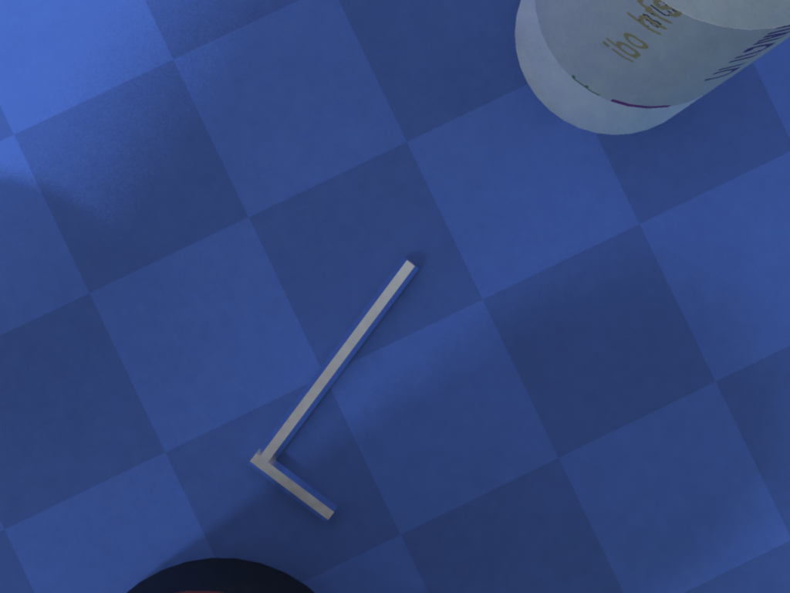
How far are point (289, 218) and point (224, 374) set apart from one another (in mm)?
50

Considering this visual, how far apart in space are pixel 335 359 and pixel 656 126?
0.12 meters

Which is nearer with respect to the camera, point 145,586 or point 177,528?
point 145,586

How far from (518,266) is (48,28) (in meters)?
0.16

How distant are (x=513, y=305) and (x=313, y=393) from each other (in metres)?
0.06

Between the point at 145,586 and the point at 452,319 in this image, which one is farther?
the point at 452,319

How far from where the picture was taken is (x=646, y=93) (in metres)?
0.26

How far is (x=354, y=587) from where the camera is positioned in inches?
12.25

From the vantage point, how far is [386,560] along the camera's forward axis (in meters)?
0.31

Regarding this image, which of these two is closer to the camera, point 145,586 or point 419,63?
point 145,586

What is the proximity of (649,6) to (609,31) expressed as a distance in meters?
0.03

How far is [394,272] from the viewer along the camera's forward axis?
12.18 inches

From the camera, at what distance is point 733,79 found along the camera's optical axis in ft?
1.04

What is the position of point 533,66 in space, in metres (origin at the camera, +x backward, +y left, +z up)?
(-0.299, -0.039, 0.065)

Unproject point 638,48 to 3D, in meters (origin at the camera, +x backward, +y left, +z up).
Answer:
(-0.229, -0.053, 0.054)

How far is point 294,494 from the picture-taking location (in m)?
0.31

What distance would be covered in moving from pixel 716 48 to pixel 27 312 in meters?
0.21

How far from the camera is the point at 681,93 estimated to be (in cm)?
25.8

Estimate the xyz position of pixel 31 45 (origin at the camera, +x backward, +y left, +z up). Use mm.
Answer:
(-313, 108, 74)

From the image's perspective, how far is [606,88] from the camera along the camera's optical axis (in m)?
0.27

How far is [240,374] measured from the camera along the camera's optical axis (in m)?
0.31
